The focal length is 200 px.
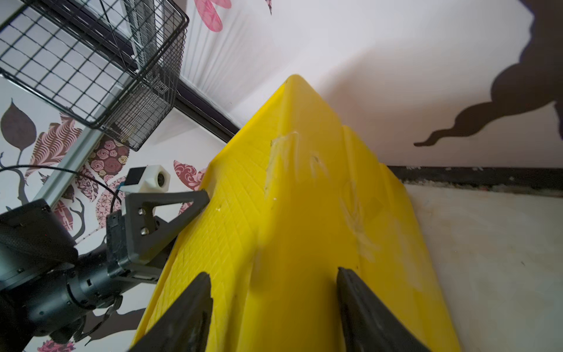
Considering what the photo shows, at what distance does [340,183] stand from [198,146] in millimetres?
540

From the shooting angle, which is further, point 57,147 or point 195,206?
point 57,147

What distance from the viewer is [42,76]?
0.42 meters

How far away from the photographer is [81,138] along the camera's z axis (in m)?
0.44

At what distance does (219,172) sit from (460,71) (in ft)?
0.87

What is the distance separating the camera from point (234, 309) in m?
0.10

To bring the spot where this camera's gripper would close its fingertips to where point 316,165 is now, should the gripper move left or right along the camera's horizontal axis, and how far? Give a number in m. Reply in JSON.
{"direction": "right", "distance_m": 0.026}

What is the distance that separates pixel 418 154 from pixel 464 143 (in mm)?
55

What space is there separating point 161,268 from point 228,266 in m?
0.14

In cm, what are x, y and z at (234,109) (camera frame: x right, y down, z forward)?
(-11.0, -15.1, 54.0)

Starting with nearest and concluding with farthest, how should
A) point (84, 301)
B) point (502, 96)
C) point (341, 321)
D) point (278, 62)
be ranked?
point (341, 321), point (502, 96), point (84, 301), point (278, 62)

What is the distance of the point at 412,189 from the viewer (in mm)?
270

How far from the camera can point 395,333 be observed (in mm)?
60

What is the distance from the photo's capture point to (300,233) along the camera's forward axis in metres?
0.10

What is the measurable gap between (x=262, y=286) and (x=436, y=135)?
0.28m

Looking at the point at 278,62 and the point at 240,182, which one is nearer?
the point at 240,182

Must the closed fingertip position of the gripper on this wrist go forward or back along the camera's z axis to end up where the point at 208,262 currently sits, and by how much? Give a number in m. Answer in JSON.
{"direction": "forward", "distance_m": 0.056}

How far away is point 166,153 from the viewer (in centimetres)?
55.4

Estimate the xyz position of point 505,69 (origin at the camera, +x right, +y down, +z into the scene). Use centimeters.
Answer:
(19.5, -7.8, 16.6)

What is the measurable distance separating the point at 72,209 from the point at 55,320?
359 millimetres

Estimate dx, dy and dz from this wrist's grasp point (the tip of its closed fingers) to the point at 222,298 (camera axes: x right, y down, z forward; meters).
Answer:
(-0.030, 0.018, 0.018)

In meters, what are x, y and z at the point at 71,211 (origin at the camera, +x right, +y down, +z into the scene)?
(-0.475, 0.093, 0.460)

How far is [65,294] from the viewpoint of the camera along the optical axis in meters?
0.20

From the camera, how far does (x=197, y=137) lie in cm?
59.6

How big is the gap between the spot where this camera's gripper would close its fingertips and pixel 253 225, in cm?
4.3

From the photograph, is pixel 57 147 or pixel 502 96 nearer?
pixel 502 96

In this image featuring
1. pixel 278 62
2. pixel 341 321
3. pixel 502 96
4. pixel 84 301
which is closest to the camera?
pixel 341 321
